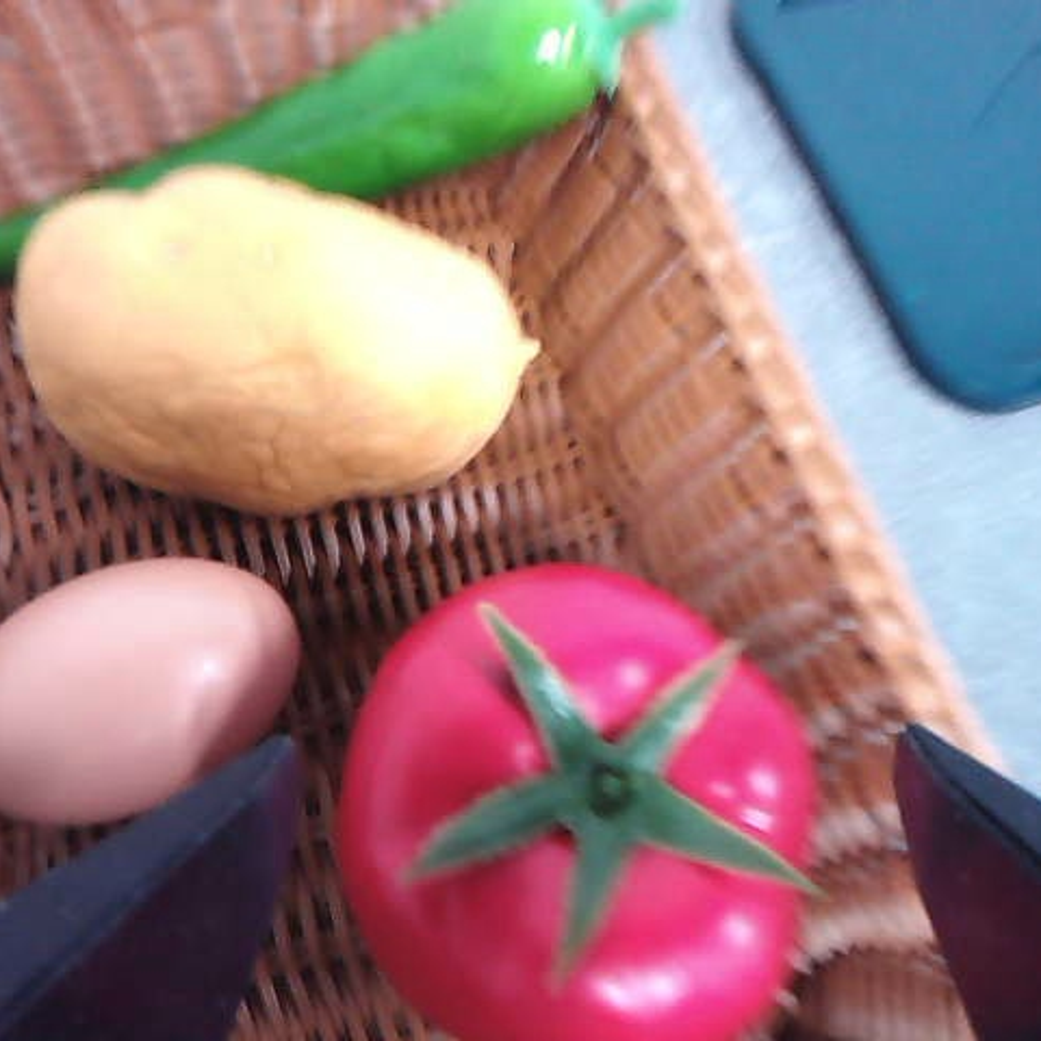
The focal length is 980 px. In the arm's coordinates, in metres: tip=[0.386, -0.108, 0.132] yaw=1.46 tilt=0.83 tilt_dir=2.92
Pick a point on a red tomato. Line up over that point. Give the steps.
Red tomato: pixel (580, 803)
Going straight down, the gripper lands at: (593, 792)
Offset right in the picture ≈ -0.002 m
Offset up in the picture ≈ -0.002 m
Picture right, in the arm's axes = (cos(yaw), sin(yaw)) = (cos(1.46), sin(1.46)) = (0.111, 0.994)
Picture up, in the arm's axes = (-sin(yaw), cos(yaw)) = (-0.994, 0.111)
Move = offset right × picture right + offset up × picture up = -0.002 × (0.111, 0.994) + (-0.002) × (-0.994, 0.111) = (0.002, -0.002) m
New position = tip + move = (0.386, -0.108) + (0.002, -0.002) = (0.388, -0.110) m
Length of the move = √(0.002² + (-0.002)²) = 0.003 m
Lined up to begin with (within 0.02 m)? 0.003 < 0.02, so yes
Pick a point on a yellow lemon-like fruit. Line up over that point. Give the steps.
Yellow lemon-like fruit: pixel (259, 337)
Going straight down, the gripper lands at: (593, 792)
Offset right in the picture ≈ -0.059 m
Offset up in the picture ≈ 0.081 m
Picture right, in the arm's axes = (cos(yaw), sin(yaw)) = (cos(1.46), sin(1.46)) = (0.111, 0.994)
Picture up, in the arm's axes = (-sin(yaw), cos(yaw)) = (-0.994, 0.111)
Move = offset right × picture right + offset up × picture up = -0.059 × (0.111, 0.994) + 0.081 × (-0.994, 0.111) = (-0.087, -0.050) m
New position = tip + move = (0.386, -0.108) + (-0.087, -0.050) = (0.299, -0.158) m
Length of the move = √((-0.087)² + (-0.050)²) = 0.100 m
Lined up to begin with (within 0.02 m)? 0.100 ≥ 0.02, so no
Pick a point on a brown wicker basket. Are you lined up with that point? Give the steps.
Brown wicker basket: pixel (725, 413)
Going straight down, the gripper lands at: (593, 792)
Offset right in the picture ≈ 0.030 m
Offset up in the picture ≈ 0.081 m
Picture right, in the arm's axes = (cos(yaw), sin(yaw)) = (cos(1.46), sin(1.46)) = (0.111, 0.994)
Picture up, in the arm's axes = (-sin(yaw), cos(yaw)) = (-0.994, 0.111)
Move = offset right × picture right + offset up × picture up = 0.030 × (0.111, 0.994) + 0.081 × (-0.994, 0.111) = (-0.077, 0.039) m
New position = tip + move = (0.386, -0.108) + (-0.077, 0.039) = (0.309, -0.069) m
Length of the move = √((-0.077)² + 0.039²) = 0.086 m
Lined up (within 0.02 m)? 0.086 ≥ 0.02, so no
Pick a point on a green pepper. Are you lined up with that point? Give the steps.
Green pepper: pixel (382, 111)
Going straight down, the gripper lands at: (593, 792)
Offset right in the picture ≈ -0.044 m
Offset up in the picture ≈ 0.147 m
Picture right, in the arm's axes = (cos(yaw), sin(yaw)) = (cos(1.46), sin(1.46)) = (0.111, 0.994)
Picture up, in the arm's axes = (-sin(yaw), cos(yaw)) = (-0.994, 0.111)
Move = offset right × picture right + offset up × picture up = -0.044 × (0.111, 0.994) + 0.147 × (-0.994, 0.111) = (-0.151, -0.027) m
New position = tip + move = (0.386, -0.108) + (-0.151, -0.027) = (0.235, -0.135) m
Length of the move = √((-0.151)² + (-0.027)²) = 0.153 m
Lined up (within 0.02 m)? 0.153 ≥ 0.02, so no
